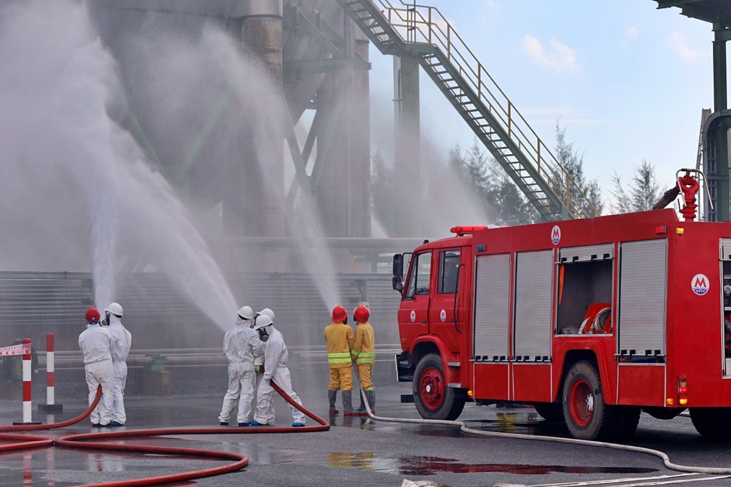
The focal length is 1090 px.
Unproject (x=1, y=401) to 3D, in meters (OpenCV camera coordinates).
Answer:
(-6.45, 2.81, 19.40)

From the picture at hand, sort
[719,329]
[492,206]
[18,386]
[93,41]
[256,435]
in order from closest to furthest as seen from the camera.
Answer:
1. [719,329]
2. [256,435]
3. [18,386]
4. [93,41]
5. [492,206]

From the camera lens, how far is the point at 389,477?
9.48 m

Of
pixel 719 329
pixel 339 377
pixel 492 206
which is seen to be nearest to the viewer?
pixel 719 329

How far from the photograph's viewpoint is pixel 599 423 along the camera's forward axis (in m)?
12.1

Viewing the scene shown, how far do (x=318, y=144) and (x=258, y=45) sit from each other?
5.38m

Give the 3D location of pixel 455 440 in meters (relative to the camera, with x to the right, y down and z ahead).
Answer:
(1.07, 2.35, 12.96)

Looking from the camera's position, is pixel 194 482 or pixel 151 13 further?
pixel 151 13

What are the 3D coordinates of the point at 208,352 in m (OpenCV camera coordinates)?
(-3.44, 2.39, 23.88)

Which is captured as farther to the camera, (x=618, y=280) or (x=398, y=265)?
(x=398, y=265)

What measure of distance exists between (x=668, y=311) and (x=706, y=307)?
1.37 feet

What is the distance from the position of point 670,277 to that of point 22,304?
1617 centimetres

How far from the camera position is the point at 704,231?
37.0ft

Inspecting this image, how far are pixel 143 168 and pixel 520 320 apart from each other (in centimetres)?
1629

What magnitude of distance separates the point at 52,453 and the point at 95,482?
2571 millimetres

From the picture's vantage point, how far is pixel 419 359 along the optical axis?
15868 mm

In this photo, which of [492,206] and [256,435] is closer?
[256,435]

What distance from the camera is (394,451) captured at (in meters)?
11.8

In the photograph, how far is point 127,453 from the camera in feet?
38.0

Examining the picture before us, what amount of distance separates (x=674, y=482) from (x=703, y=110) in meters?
17.2

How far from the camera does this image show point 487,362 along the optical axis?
13.9 meters

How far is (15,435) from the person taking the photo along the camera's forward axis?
12.5m

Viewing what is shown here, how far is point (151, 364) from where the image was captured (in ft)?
67.9
